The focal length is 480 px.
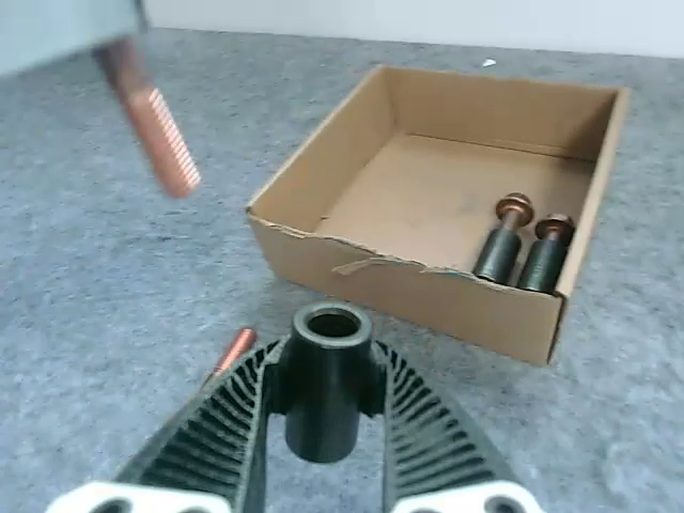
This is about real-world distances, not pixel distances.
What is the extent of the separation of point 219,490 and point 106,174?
1.231ft

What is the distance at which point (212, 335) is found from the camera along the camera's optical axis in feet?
0.841

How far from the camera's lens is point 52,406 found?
0.789 feet

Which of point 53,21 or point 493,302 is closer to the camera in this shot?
point 53,21

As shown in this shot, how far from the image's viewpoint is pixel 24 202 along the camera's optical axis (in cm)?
38.1

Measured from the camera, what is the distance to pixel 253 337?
0.247m

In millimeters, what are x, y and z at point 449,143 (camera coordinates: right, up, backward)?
(66, 79, -336)

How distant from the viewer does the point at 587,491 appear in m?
0.176

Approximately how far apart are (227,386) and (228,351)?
0.477ft

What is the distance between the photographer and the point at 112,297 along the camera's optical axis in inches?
11.34

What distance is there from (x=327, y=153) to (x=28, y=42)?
0.623ft

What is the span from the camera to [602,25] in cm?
38.4

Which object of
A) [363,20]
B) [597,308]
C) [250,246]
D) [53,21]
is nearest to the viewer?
[53,21]

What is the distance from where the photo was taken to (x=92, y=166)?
1.321ft

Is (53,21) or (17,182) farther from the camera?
(17,182)

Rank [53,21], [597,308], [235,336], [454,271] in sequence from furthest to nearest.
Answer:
[235,336]
[597,308]
[454,271]
[53,21]

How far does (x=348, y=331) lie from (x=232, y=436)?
3.8cm

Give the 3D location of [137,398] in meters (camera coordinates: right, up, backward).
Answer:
(-0.106, -0.069, -0.236)

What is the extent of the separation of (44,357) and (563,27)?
0.442 meters

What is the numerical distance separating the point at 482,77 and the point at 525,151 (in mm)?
56

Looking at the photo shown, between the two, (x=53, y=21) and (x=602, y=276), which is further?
(x=602, y=276)

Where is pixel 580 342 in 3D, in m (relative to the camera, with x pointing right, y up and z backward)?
(0.102, -0.039, -0.218)

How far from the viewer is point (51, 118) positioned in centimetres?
48.3
